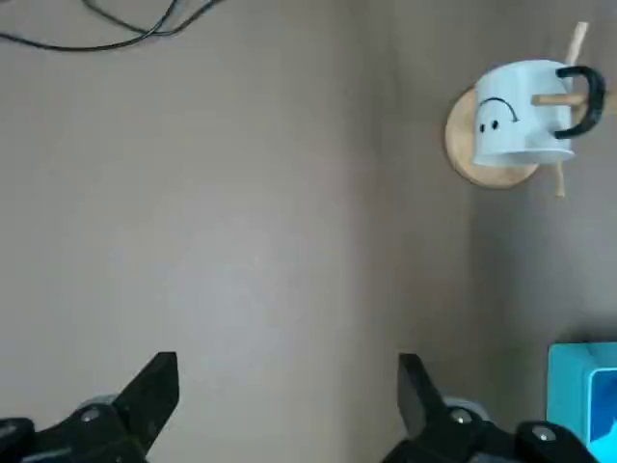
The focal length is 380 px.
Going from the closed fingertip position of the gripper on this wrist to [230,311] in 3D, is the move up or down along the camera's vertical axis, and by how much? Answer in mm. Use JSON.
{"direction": "down", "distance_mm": 65}

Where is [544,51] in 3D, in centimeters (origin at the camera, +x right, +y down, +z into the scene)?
(34.0, -26.9, 53.8)

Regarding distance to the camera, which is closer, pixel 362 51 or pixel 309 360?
pixel 362 51

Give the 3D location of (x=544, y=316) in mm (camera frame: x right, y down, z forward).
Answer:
(369, 126, 584)

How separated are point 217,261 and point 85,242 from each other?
20.7cm

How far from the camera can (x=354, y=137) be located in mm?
554

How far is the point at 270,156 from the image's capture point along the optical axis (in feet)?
1.831

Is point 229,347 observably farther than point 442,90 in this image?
Yes

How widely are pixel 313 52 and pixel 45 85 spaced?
1.306ft

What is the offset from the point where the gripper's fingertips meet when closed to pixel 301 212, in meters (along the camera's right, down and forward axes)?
(-0.005, -0.087, 0.411)

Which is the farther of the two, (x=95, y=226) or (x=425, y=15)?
(x=95, y=226)

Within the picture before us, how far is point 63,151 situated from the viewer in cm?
55.8

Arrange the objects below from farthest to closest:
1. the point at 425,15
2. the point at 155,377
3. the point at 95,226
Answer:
the point at 95,226 > the point at 425,15 > the point at 155,377

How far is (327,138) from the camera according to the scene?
21.84 inches

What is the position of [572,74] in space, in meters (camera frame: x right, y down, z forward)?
(0.239, -0.148, 0.338)

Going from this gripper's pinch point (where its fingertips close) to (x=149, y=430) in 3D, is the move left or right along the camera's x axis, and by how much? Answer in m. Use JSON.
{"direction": "left", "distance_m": 0.042}

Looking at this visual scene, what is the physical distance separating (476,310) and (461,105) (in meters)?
0.311

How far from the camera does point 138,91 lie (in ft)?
1.798

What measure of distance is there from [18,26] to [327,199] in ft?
1.677

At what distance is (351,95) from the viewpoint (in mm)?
548

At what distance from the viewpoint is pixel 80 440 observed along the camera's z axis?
86 mm

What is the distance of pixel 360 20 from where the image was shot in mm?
536

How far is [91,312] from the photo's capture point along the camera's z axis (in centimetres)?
58.6

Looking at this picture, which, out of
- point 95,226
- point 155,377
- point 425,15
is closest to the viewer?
point 155,377

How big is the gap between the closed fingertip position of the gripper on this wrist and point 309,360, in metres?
0.461

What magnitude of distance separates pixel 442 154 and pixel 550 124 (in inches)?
8.42

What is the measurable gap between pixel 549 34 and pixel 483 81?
0.863 feet
